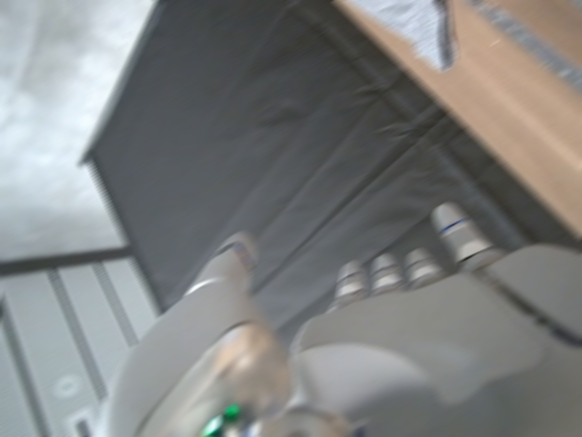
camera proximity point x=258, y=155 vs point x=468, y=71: point x=468, y=71
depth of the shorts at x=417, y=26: 296 millimetres
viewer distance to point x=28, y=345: 1088 millimetres
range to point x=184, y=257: 739 millimetres
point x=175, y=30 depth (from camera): 767 millimetres
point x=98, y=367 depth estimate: 1166 millimetres
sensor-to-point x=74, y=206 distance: 1260 millimetres
